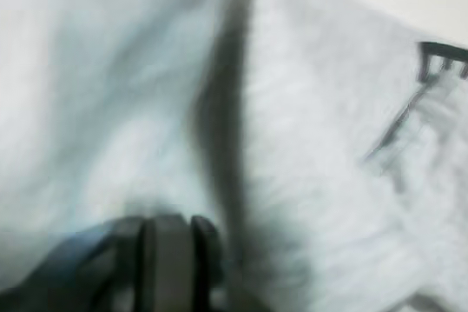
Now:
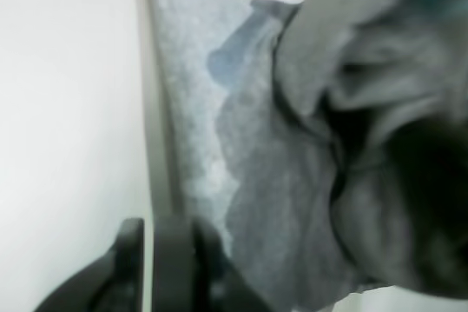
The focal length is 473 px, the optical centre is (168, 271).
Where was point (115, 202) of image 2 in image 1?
hidden
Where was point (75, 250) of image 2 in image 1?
hidden
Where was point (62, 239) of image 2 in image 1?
hidden
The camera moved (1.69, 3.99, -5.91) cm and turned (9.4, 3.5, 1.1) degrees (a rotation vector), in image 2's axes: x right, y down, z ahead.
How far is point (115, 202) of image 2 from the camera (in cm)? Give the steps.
Match in image 1: hidden, so can't triangulate
Depth ~ 19.7 cm
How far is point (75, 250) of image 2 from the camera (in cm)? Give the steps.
Match in image 1: hidden, so can't triangulate
Depth ~ 18.6 cm
